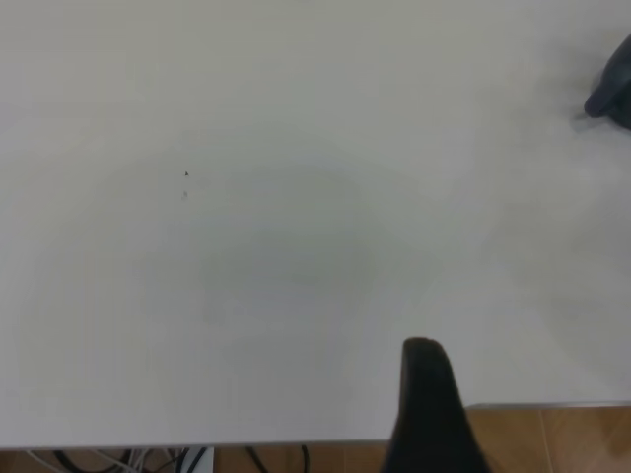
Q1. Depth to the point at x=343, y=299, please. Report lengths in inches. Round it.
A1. 20 in

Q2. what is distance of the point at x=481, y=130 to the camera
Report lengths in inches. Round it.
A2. 23 in

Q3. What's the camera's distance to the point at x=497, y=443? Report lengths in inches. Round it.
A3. 60 in

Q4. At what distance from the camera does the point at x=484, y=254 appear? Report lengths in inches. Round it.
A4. 21 in

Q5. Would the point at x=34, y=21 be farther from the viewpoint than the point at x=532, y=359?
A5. Yes

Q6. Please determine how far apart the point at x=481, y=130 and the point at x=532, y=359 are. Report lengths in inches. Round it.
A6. 9 in

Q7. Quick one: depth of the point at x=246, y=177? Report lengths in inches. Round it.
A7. 22 in

